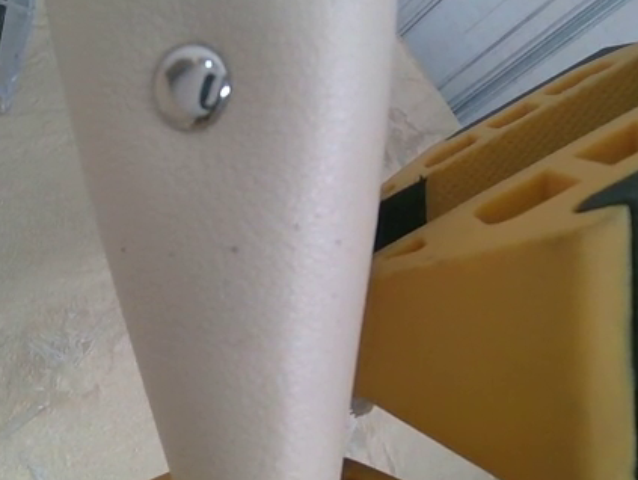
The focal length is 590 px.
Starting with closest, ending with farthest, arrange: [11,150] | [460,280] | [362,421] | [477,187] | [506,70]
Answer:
[460,280]
[477,187]
[11,150]
[362,421]
[506,70]

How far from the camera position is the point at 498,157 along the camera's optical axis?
4.04 inches

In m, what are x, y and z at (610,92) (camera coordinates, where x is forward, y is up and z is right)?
(0.100, 0.023, 0.046)

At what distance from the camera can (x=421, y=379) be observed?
0.236 feet

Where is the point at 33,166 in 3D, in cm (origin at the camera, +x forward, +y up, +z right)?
(25.5, 3.3, -12.8)

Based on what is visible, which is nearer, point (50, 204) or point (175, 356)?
point (175, 356)

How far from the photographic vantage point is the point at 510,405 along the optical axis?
0.209 feet

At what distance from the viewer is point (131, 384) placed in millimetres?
239

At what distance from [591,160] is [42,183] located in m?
0.24

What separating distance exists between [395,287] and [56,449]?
18.6cm

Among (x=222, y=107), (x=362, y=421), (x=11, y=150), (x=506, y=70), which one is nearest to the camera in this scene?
(x=222, y=107)

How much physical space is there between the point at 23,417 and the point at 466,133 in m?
0.18

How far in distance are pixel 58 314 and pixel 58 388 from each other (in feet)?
0.10

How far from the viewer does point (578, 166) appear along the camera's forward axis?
70 millimetres

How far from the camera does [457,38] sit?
65.8cm

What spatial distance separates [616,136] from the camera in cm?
7.2

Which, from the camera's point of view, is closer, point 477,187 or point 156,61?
point 156,61

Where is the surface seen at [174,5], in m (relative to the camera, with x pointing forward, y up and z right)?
(0.044, 0.017, -0.011)

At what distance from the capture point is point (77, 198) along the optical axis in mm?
263

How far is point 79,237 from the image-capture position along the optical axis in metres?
0.25

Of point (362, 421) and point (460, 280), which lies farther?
point (362, 421)

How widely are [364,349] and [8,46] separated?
24.3 centimetres

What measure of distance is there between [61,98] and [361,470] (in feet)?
0.87
